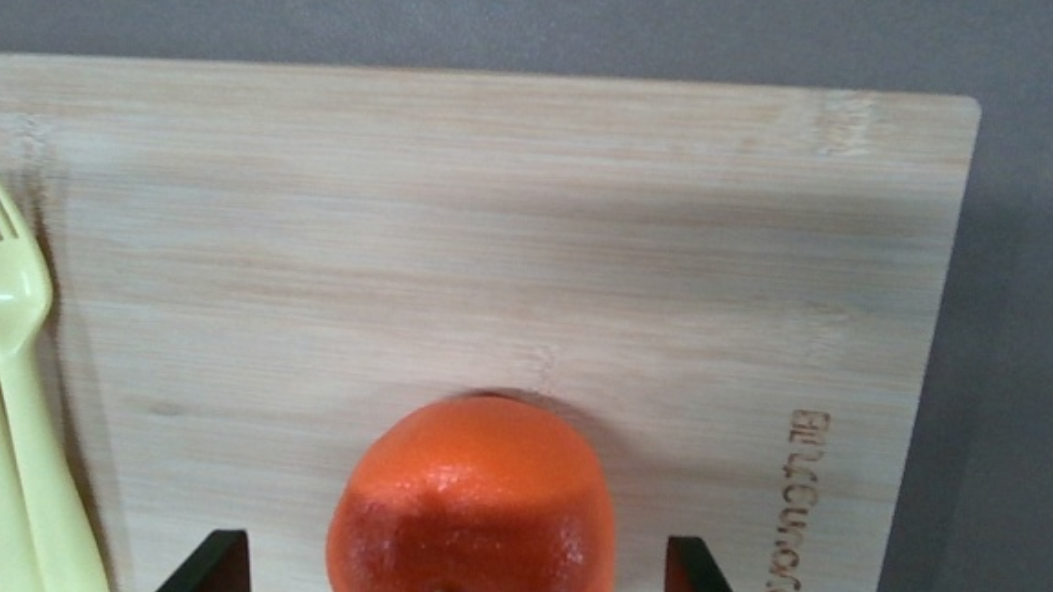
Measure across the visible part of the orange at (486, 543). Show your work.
Real size ≈ 7.1 cm
Edge pixels: (327, 543), (613, 543)
Size in the image = 613 - 327 = 286 px
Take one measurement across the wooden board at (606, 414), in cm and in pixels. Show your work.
Real size ≈ 26.3 cm
Edge pixels: (56, 393), (910, 427)
Size in the image = √((910 - 56)² + (427 - 393)²) = 855 px
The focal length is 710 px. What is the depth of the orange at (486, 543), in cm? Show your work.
Distance = focal length × real size / size in the image = 710 × 7.1 / 286 = 17.6 cm
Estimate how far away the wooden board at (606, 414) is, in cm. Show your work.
Distance = focal length × real size / size in the image = 710 × 26.3 / 855 = 21.8 cm
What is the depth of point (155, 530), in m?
0.241
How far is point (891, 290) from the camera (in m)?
0.183
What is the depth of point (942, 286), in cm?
18.1
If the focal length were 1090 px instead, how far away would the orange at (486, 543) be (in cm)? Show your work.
Distance = focal length × real size / size in the image = 1090 × 7.1 / 286 = 27.1 cm
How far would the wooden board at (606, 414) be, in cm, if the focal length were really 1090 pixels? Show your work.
Distance = focal length × real size / size in the image = 1090 × 26.3 / 855 = 33.5 cm
